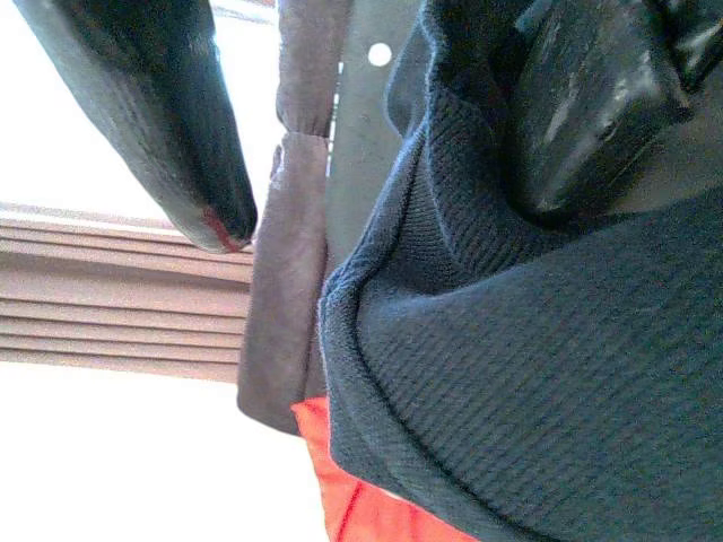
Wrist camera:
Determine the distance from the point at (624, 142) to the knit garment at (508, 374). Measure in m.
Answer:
Somewhere around 0.035 m.
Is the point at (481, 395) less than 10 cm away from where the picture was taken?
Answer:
Yes
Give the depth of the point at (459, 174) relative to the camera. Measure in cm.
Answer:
Close to 7.4 cm.
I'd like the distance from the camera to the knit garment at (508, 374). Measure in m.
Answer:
The depth is 0.060 m.
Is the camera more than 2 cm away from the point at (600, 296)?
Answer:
Yes
